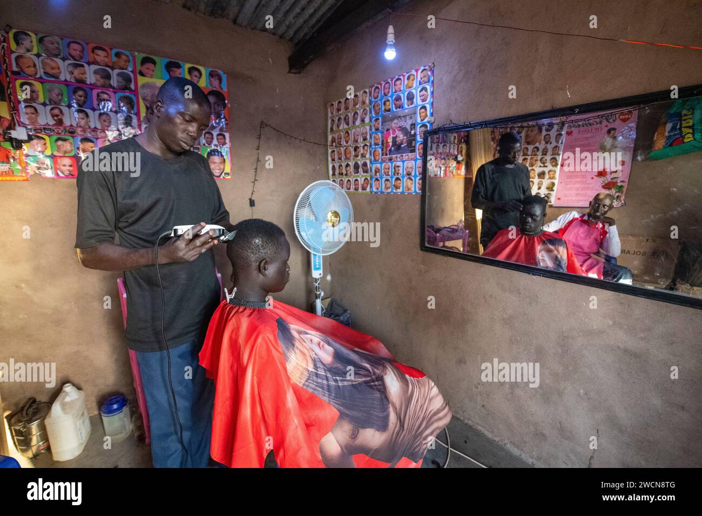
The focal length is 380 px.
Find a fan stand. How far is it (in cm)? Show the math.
Position in the image: (316, 282)
Edge pixels: (314, 252), (318, 314)
Size in the image = √((318 − 314)² + (314 − 252)²) = 62 px
True size ≈ 32.9 cm
Depth = focal length × true size / size in the image = 380 × 32.9 / 62 = 201.6 cm
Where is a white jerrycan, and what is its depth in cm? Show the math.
Position in the image: (68, 424)
Edge pixels: (65, 460), (72, 384)
Size in the image = √((72 − 65)² + (460 − 384)²) = 76 px
True size ≈ 33.2 cm
Depth = focal length × true size / size in the image = 380 × 33.2 / 76 = 166.0 cm
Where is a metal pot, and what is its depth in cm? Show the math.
Position in the image: (30, 427)
Edge pixels: (28, 457), (32, 398)
Size in the image = √((32 − 28)² + (457 − 398)²) = 59 px
True size ≈ 25.7 cm
Depth = focal length × true size / size in the image = 380 × 25.7 / 59 = 165.5 cm
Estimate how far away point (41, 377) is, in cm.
180.7
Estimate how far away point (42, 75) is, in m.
1.678
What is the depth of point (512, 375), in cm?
164.0
